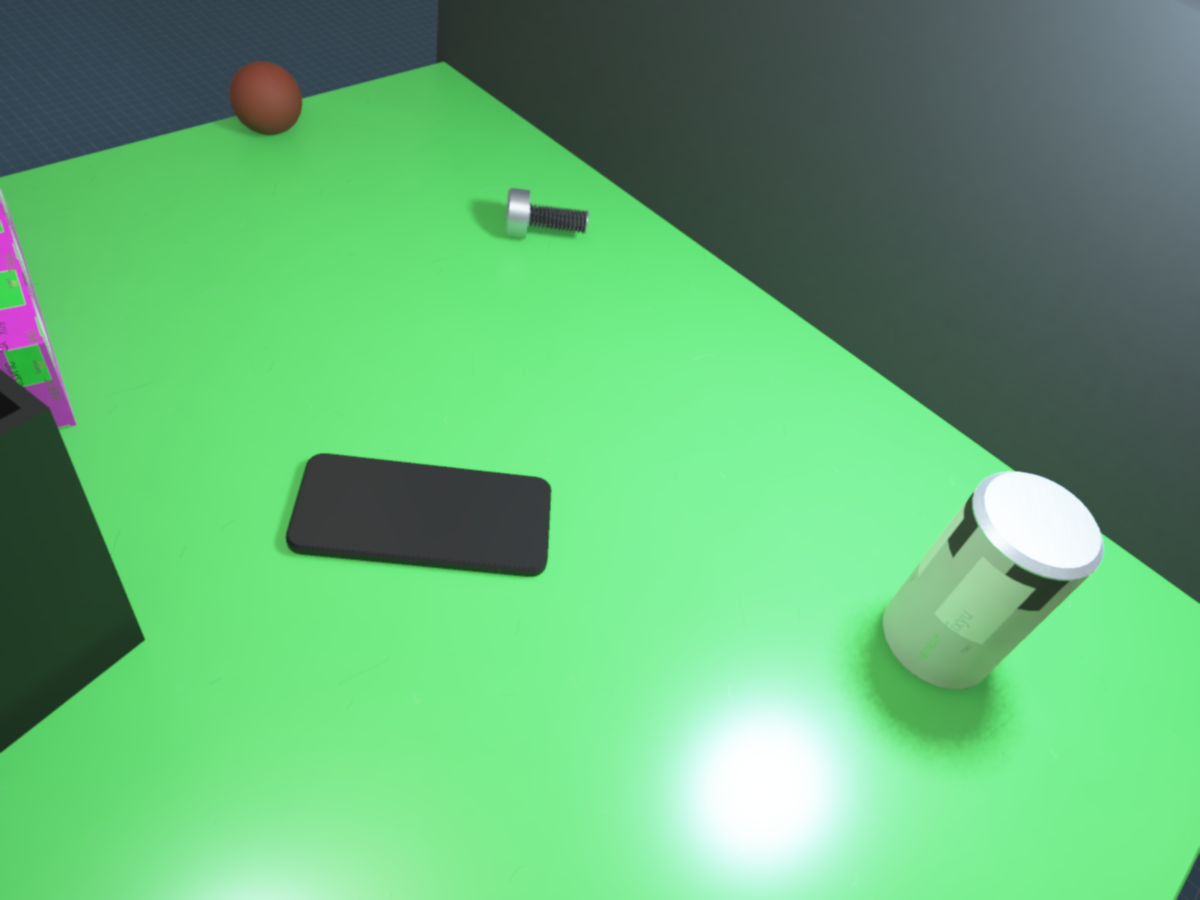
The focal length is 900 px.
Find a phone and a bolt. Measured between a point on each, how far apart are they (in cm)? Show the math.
Phone: pixel (421, 515), depth ≈ 52.3 cm
Bolt: pixel (539, 216), depth ≈ 71.0 cm
Offset in the image plane ≈ 22.8 cm
Depth offset = 71.0 − 52.3 = 18.7 cm
Distance = √(offset in the image plane² + depth offset²) = √(22.8² + 18.7²) = 29.5 cm
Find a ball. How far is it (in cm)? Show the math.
Position in the image: (265, 98)
Edge pixels: (241, 122), (289, 74)
Apparent size = √((289 − 241)² + (122 − 74)²) = 68 px
Real size ≈ 5.5 cm
Depth = focal length × real size / apparent size = 900 × 5.5 / 68 = 72.8 cm
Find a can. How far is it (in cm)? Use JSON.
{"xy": [991, 579], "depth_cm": 44.3}
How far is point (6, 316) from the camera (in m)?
0.491
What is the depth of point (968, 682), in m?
0.505
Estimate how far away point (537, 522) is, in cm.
53.4
